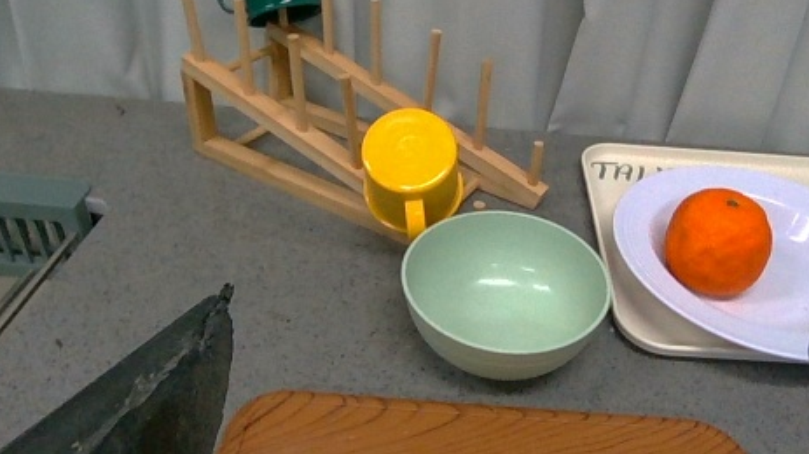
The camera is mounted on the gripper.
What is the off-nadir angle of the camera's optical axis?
53 deg.
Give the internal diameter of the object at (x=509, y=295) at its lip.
131 mm.
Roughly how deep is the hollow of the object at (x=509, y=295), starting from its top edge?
51 mm.
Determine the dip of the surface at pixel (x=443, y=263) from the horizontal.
60 deg.
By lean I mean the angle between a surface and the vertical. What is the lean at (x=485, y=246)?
26 deg.
